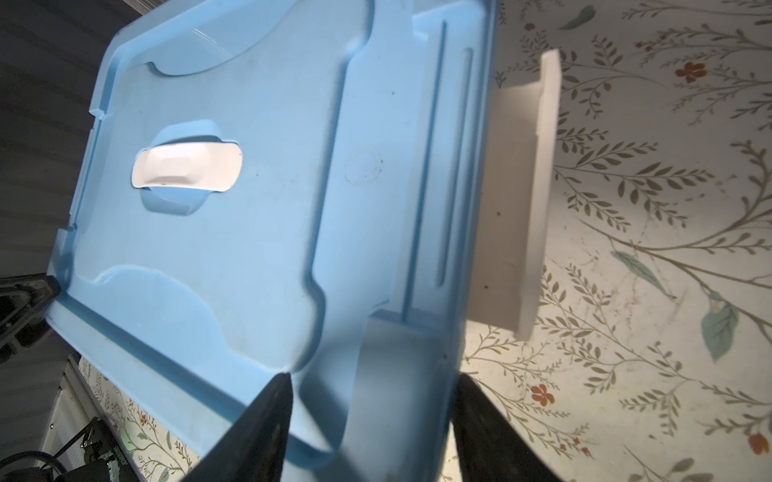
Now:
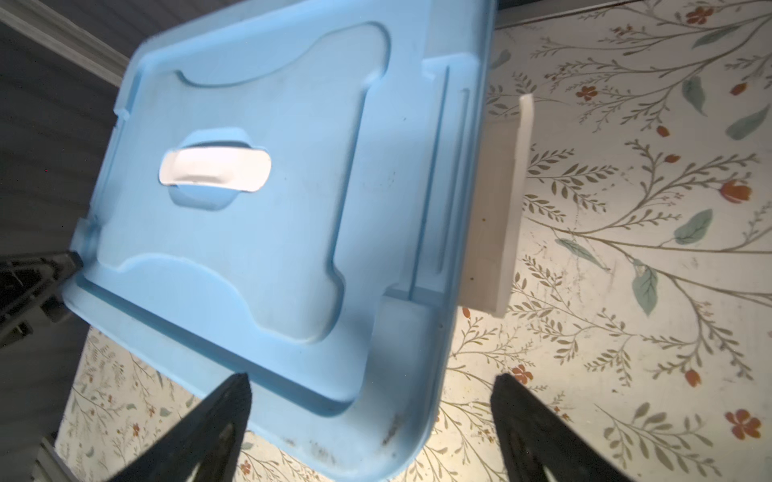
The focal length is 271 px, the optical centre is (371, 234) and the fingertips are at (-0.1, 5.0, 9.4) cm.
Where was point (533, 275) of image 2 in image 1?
[576, 288]
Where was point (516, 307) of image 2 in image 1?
[547, 320]
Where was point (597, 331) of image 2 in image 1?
[644, 366]
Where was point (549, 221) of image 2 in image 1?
[608, 228]
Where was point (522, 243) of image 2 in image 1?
[569, 249]
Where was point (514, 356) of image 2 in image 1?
[536, 373]
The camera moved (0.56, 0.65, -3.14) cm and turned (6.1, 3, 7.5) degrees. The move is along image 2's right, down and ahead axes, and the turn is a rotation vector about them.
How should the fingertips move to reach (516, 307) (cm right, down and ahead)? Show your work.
Same point in image 1: (547, 320)
Lens distortion: small
Without the rotation = (547, 320) rotated by (-6.1, -3, -7.5) degrees = (545, 326)
Parallax in x = 545 - 516 = 29 px
Pixels from centre = 545 - 371 = 174 px
Depth = (focal length · move right - pixels from centre · move ahead) / parallax = (271 · 0.56 - 174 · (-3.14)) / 29 = (151.76 - (-546.36)) / 29 = 698.12 / 29 = 24.1 cm
Right of the camera ≈ 12.9 cm
Down from the camera ≈ 6.1 cm
Offset = (right, down, depth) - fingertips = (12.9, 6.1, 24.1) - (-0.1, 5.0, 9.4) = (13.0, 1.1, 14.7) cm
If I closed now, would that point be between the fingertips? no
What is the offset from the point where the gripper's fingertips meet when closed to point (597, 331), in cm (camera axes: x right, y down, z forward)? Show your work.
Same point in image 1: (644, 366)
Lens distortion: small
Without the rotation = (644, 366) rotated by (-6.1, -3, -7.5) degrees = (646, 359)
Parallax in x = 646 - 597 = 49 px
Pixels from centre = 646 - 371 = 275 px
Depth = (focal length · move right - pixels from centre · move ahead) / parallax = (271 · 0.56 - 275 · (-3.14)) / 49 = (151.76 - (-863.5)) / 49 = 1015.26 / 49 = 20.7 cm
Right of the camera ≈ 17.3 cm
Down from the camera ≈ 7.0 cm
Offset = (right, down, depth) - fingertips = (17.3, 7.0, 20.7) - (-0.1, 5.0, 9.4) = (17.4, 2.0, 11.3) cm
If I closed now, would that point be between the fingertips? no
